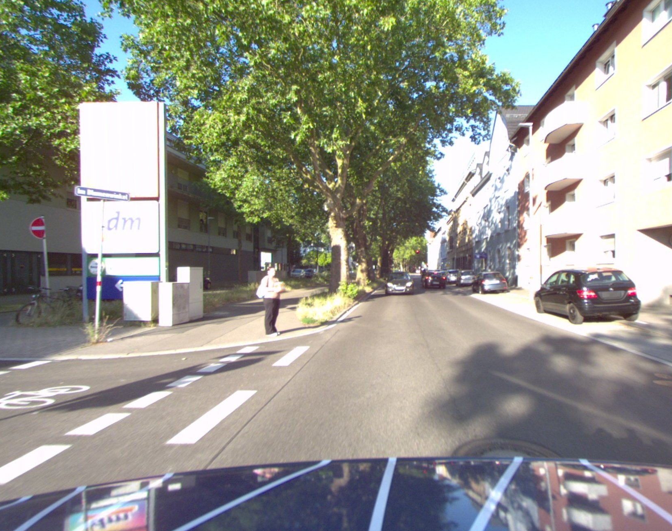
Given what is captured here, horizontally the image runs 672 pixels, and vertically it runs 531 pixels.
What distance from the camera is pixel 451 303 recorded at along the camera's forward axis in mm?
17533

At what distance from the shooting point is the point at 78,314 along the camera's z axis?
12067 millimetres

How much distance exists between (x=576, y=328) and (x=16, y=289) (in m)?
27.1

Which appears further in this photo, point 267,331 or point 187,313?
point 187,313

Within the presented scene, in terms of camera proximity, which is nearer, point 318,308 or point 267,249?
point 318,308

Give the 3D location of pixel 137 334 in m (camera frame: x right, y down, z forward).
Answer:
(-4.78, 1.71, 10.07)

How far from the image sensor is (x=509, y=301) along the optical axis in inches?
708

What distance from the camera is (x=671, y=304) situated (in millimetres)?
11891

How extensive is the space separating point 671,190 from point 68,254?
31.3 metres

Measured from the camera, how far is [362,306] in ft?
56.7

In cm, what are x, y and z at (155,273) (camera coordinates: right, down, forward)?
(-479, 23, 1110)

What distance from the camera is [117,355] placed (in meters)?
8.09

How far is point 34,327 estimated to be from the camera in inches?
437

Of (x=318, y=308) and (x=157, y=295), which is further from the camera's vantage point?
(x=318, y=308)

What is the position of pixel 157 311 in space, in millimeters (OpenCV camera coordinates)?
(-4445, 1182, 10390)

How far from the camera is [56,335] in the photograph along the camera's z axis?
1025 cm

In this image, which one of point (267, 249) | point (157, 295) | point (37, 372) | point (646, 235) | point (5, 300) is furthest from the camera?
point (267, 249)

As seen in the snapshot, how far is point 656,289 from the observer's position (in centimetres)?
1220

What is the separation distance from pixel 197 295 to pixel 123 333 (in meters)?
2.07

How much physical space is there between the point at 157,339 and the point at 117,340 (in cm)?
87

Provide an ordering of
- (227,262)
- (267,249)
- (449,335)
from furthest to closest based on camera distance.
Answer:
(267,249)
(227,262)
(449,335)

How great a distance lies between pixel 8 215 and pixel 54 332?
1598cm

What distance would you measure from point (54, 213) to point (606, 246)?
30.3 m
